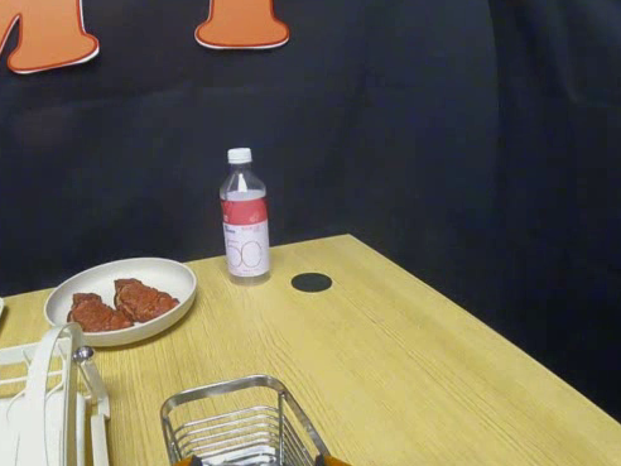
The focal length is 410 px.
* **distance from camera to the bench at (444, 393) (centimeters):** 30.2
* **Euclidean distance pixel (9, 330) to the bottle at (245, 219) (centimeters):** 35.0
* **depth at pixel (530, 349) (centimeters):** 80.2
* **farther one between pixel (481, 417) and the bottle at (245, 219):** bottle at (245, 219)
* **pixel (313, 311) depth value (centimeters):** 45.8
* **pixel (140, 347) distance from viewpoint (centimeters):** 38.6
* **pixel (9, 330) depth (from camera) (centimeters):** 41.2
* **pixel (197, 177) distance from the bench at (444, 393) (centimeters):** 52.2
